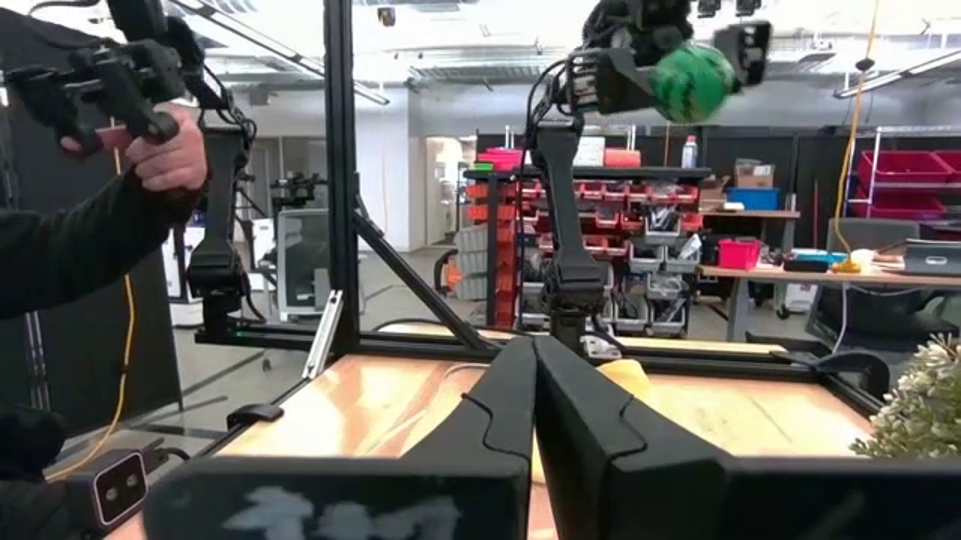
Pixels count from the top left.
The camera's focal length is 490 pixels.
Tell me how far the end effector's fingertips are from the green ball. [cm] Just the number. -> 35.6
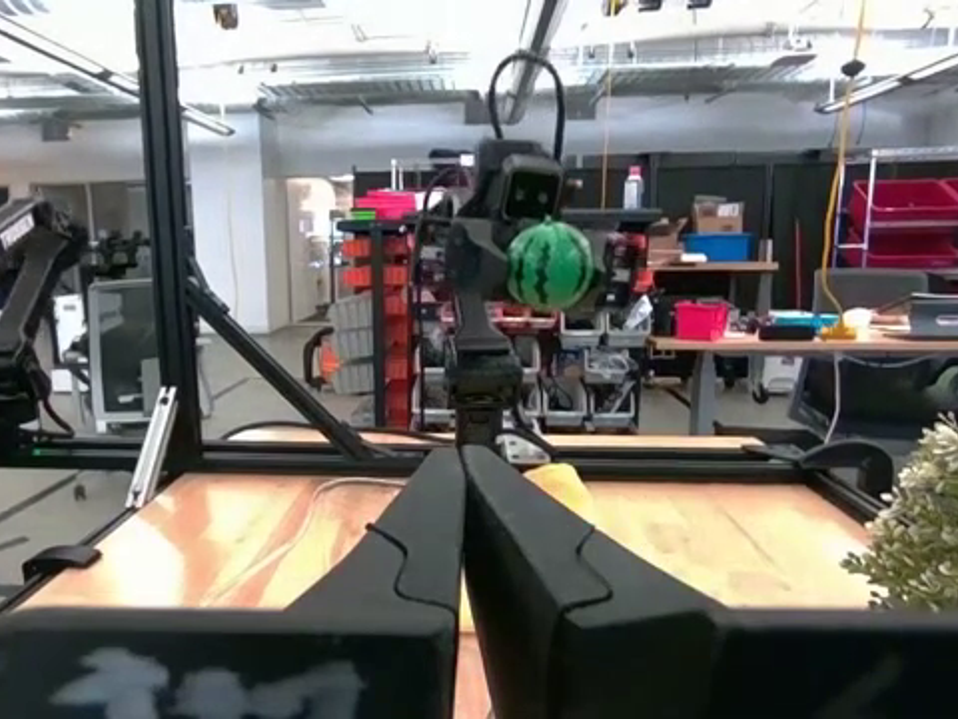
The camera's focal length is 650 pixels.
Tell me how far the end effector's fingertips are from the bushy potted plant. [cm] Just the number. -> 28.0
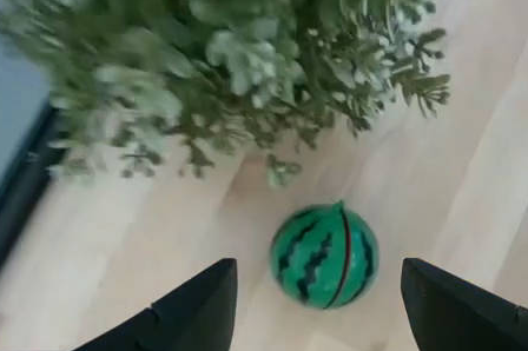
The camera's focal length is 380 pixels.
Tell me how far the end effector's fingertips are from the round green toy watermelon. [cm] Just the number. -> 9.1
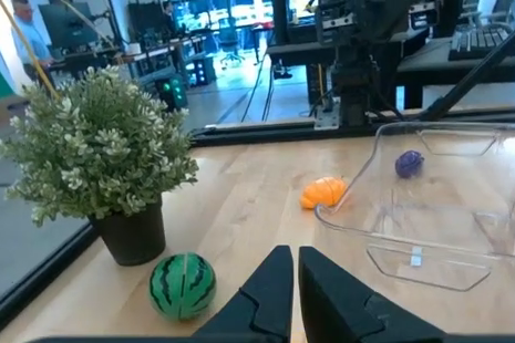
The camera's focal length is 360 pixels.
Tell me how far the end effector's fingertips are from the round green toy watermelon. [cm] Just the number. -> 22.6
